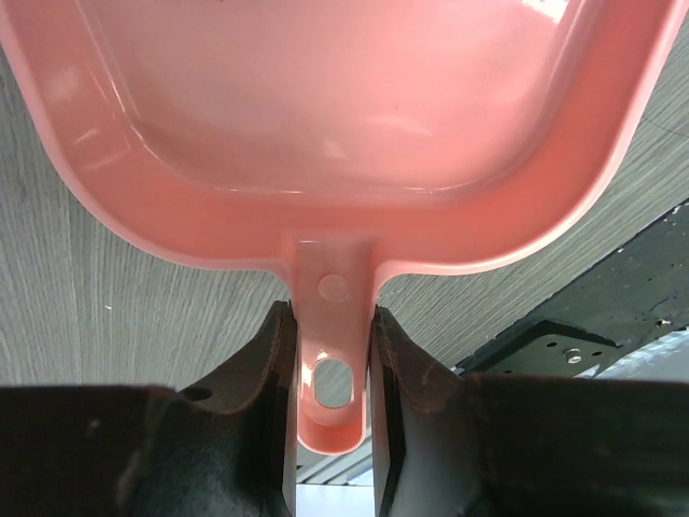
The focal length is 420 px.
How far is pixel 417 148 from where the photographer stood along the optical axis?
128mm

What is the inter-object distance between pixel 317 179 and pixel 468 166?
47 millimetres

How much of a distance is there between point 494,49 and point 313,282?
0.264ft

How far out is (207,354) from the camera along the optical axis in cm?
25.5

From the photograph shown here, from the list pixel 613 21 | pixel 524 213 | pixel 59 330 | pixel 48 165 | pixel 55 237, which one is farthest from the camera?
pixel 59 330

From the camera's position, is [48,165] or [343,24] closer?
[343,24]

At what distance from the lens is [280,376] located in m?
0.096

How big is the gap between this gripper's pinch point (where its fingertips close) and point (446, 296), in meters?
0.093

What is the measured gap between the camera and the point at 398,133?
12.5cm

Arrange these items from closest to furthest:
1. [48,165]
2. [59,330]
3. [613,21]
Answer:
[613,21] < [48,165] < [59,330]

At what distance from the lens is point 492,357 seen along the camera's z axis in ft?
0.931

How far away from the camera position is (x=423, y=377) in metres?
0.084

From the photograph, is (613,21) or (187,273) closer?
(613,21)

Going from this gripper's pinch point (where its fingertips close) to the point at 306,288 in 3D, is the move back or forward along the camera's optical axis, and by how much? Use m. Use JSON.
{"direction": "back", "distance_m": 0.024}

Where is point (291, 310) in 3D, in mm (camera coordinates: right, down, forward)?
(-18, 16, 139)

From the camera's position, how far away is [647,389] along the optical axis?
3.4 cm

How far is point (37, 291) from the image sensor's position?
7.72 inches

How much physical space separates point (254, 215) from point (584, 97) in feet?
0.315

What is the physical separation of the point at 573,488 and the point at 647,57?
9.7 centimetres

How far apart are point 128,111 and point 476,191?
105 millimetres

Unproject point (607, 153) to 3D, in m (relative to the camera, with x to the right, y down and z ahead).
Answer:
(0.062, -0.026, 0.100)

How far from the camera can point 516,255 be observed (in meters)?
0.113

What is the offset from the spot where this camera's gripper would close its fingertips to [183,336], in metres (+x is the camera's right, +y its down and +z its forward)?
(-0.087, 0.024, 0.087)

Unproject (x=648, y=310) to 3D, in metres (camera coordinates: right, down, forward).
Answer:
(0.174, 0.029, 0.240)

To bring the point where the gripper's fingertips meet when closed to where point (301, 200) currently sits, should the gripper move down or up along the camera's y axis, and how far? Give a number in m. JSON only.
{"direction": "up", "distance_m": 0.037}

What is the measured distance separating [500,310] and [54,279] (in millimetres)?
226

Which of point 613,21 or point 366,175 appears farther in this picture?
point 366,175
